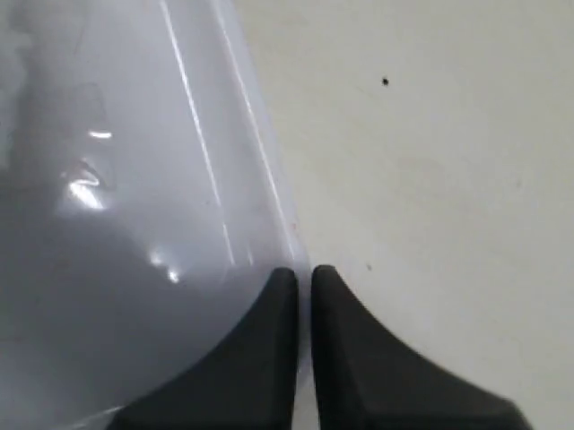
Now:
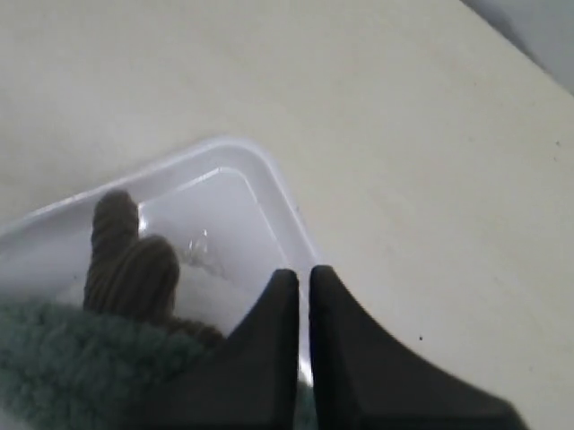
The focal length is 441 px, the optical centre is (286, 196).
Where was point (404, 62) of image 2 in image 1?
out of view
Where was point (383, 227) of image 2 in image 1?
out of view
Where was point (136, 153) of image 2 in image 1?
out of view
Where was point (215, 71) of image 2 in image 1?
out of view
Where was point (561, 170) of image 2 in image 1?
out of view
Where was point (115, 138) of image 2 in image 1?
out of view
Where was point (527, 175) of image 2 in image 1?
out of view
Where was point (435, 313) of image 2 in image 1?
[427, 51]
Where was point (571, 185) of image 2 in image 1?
out of view
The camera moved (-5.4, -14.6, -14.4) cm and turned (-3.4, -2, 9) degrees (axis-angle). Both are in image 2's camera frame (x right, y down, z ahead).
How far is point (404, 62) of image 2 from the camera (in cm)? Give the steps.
Same point in image 1: out of view, so can't triangulate
Estimated depth ≈ 30.3 cm
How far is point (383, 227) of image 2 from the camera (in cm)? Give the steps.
Same point in image 1: out of view, so can't triangulate
Estimated depth ≈ 29.0 cm
